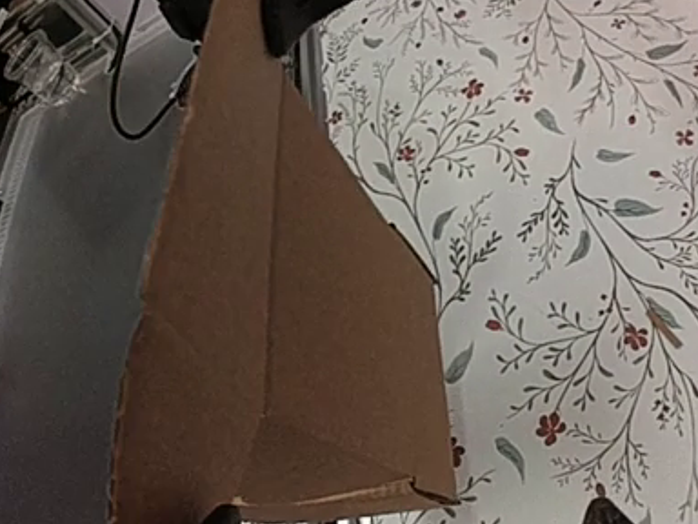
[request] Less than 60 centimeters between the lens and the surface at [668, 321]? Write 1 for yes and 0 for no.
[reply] 1
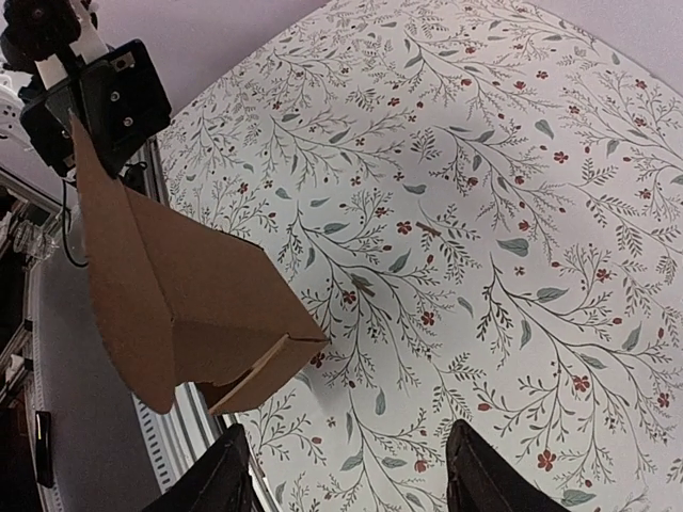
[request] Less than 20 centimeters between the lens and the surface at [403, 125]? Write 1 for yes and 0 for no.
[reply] 0
